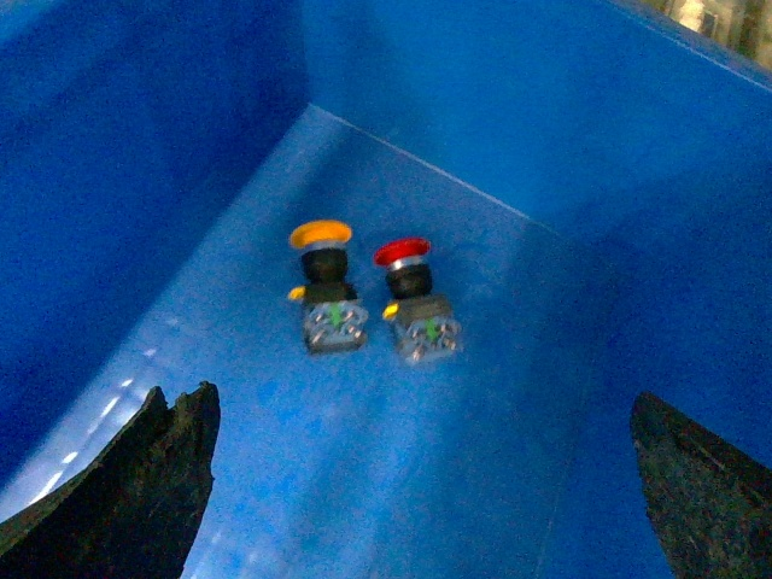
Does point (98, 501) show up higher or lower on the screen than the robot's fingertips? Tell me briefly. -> Point (98, 501) is lower in the picture.
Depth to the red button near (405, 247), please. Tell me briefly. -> About 33.2 cm.
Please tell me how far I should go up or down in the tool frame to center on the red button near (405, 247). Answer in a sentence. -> It's 6.8 cm down.
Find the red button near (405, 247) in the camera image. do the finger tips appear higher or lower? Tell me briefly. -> The finger tips are lower in the camera image.
